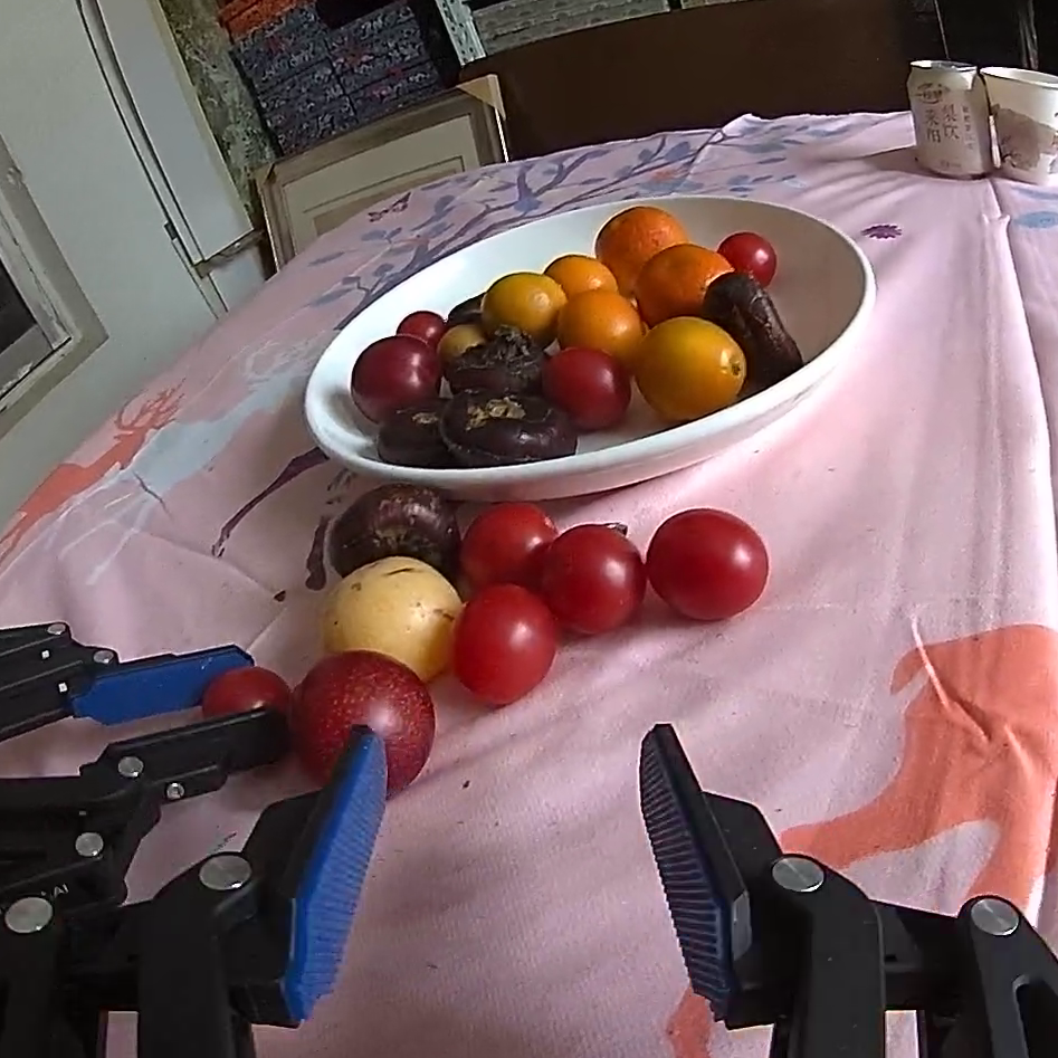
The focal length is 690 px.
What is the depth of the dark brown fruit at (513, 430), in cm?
23.3
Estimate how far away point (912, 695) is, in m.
0.145
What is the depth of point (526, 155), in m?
1.214
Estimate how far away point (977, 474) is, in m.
0.185
